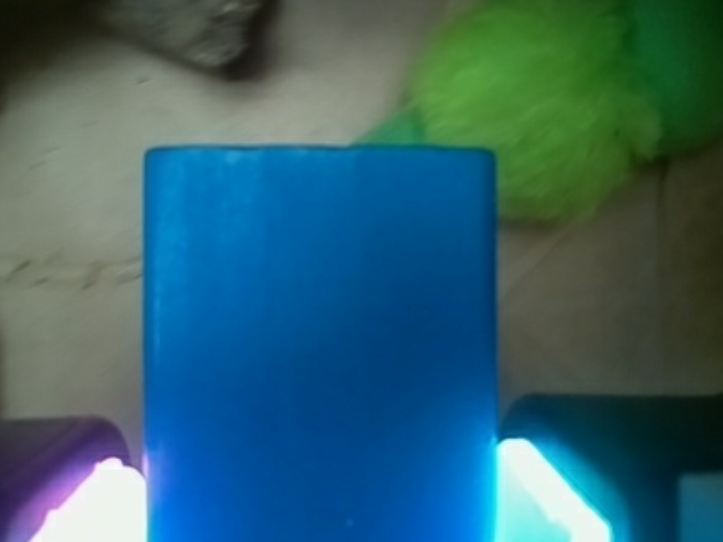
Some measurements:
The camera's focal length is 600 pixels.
The additional distance from the camera to the surface at x=87, y=202, beyond the surface at x=553, y=140, is three centimetres.
The surface at x=578, y=343 has a depth from the camera of fifteen centimetres.
From where the picture was taken, the surface at x=115, y=196 is about thirteen centimetres away.
The distance from the camera to the surface at x=265, y=38 is thirteen centimetres.
Measured in 3D, the distance from the surface at x=578, y=343 to the surface at x=87, y=202 is twelve centimetres.
In this image, the depth of the surface at x=573, y=312 is roughly fifteen centimetres.
The camera's distance to the surface at x=134, y=352 comes out to fourteen centimetres.
